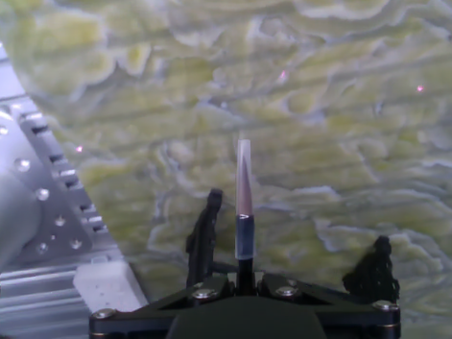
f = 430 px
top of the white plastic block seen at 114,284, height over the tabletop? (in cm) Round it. 3 cm.
